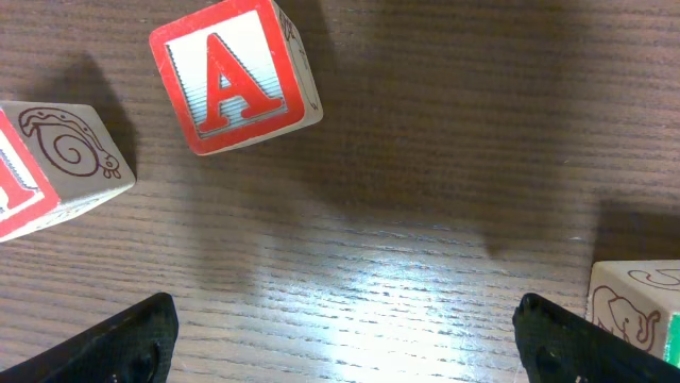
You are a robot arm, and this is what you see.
Robot, how far forward along the approach axis is the block at (230, 54) from your fingertips, in cm? Just the number.
1.2
To grab the block at (230, 54), do I steer left or right?
left
For a student exercise: find the displacement, in the gripper frame, from the fingertips to the cube at (633, 297). In cm, please. Just the number. Count right and down and forward as positive.
7.9, -0.7, -0.1
